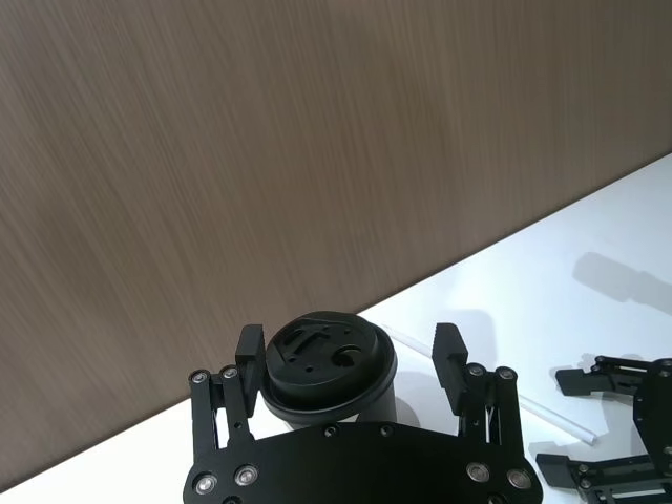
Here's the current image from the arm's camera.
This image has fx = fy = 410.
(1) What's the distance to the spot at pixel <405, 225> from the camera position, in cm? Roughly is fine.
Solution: About 48 cm.
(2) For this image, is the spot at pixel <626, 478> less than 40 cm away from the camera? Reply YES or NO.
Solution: YES.
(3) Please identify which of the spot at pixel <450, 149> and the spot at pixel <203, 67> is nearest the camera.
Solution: The spot at pixel <203, 67>.
